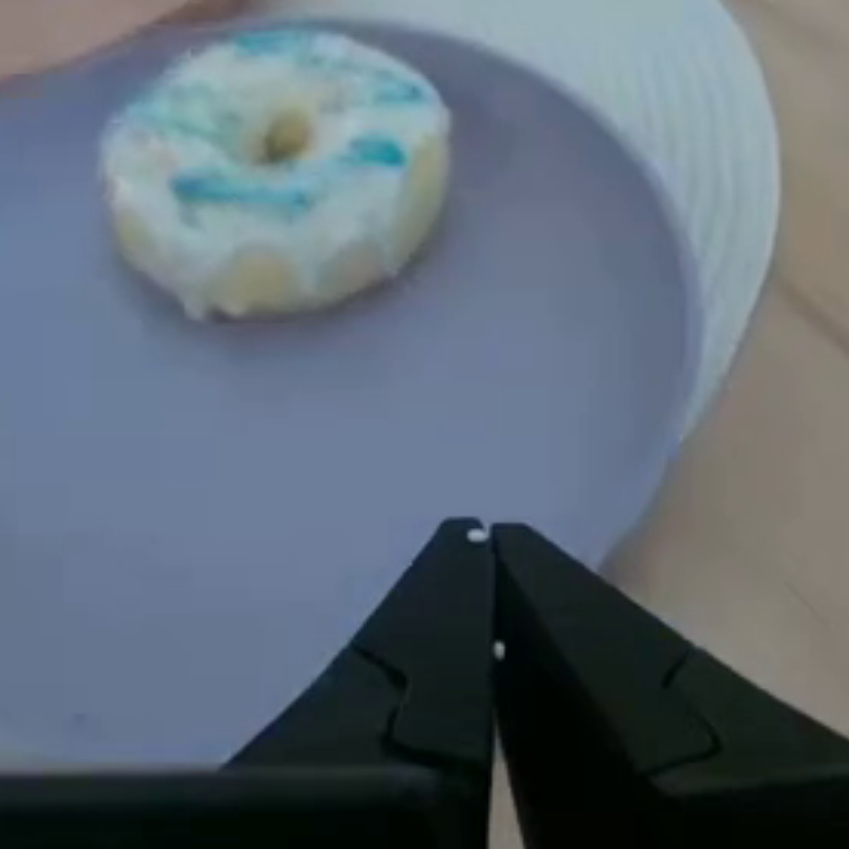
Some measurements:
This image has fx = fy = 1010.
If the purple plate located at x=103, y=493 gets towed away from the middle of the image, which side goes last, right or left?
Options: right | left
right

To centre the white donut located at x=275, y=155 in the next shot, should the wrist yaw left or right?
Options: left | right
left

